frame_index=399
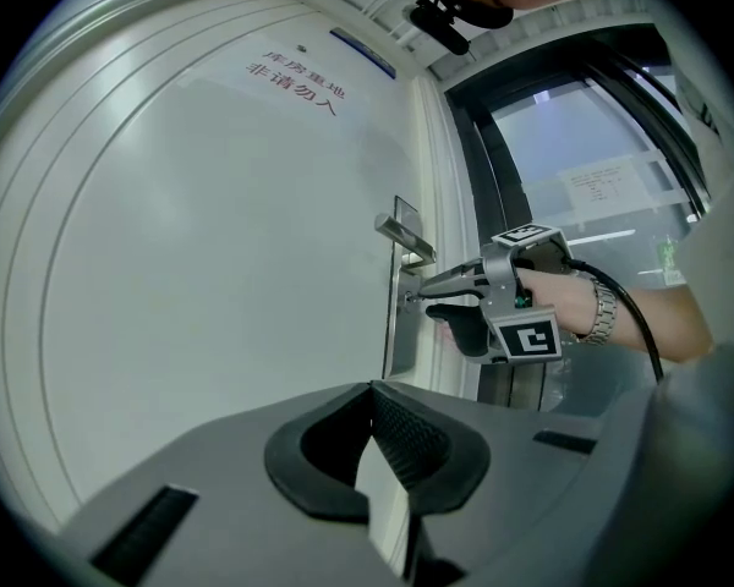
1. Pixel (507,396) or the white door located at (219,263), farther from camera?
Pixel (507,396).
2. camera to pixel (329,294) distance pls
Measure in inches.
About 9.1 inches.
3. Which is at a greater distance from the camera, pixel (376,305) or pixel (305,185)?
Pixel (376,305).
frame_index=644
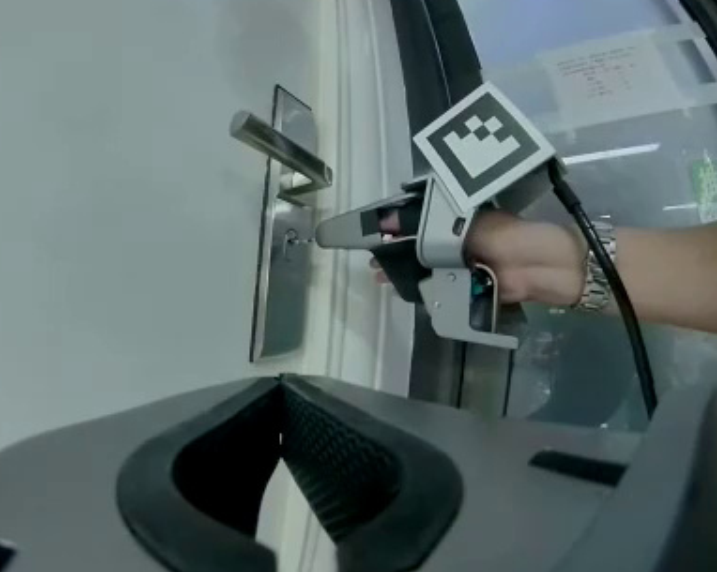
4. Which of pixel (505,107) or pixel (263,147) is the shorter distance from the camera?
Pixel (505,107).
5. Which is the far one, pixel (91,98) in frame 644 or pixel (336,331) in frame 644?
Pixel (336,331) in frame 644.
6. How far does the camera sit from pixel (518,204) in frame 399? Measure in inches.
About 22.0 inches.
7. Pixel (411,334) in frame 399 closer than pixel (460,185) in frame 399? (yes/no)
Yes.
